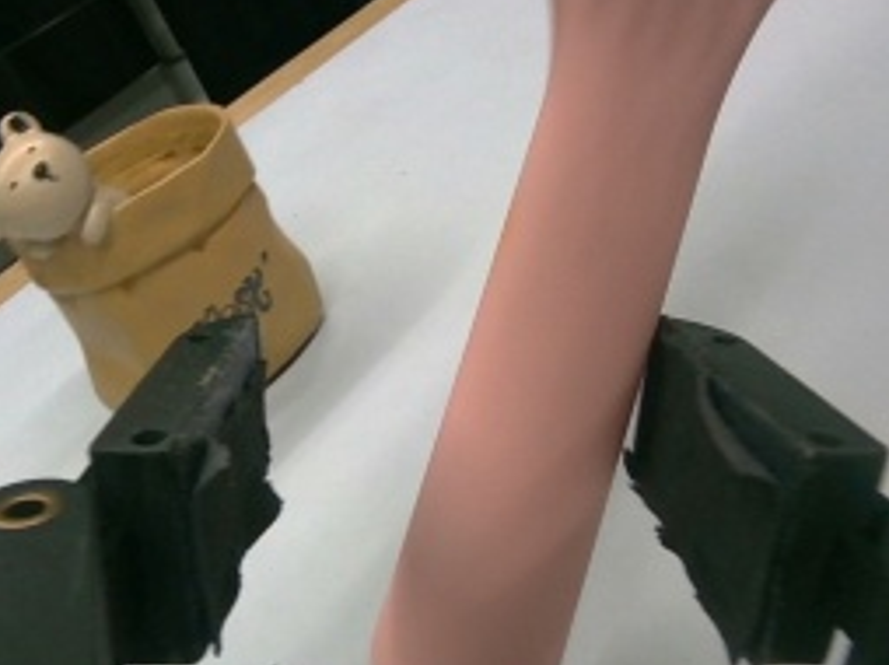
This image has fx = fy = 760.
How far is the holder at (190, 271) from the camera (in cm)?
22.7
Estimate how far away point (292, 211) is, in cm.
34.6
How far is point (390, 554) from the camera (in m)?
0.19
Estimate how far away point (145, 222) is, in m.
0.21
